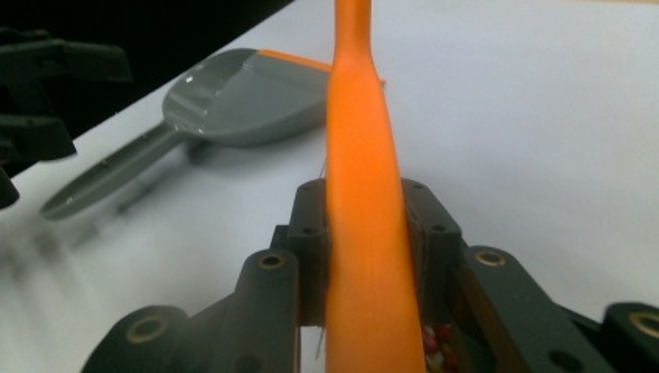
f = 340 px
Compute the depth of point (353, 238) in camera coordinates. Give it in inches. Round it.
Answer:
3 in
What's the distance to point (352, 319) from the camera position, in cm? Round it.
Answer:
7 cm
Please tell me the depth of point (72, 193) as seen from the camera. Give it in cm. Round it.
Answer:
23 cm
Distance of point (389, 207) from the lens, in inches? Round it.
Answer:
3 in
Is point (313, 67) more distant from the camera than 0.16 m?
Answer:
yes
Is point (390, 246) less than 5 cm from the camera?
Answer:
no
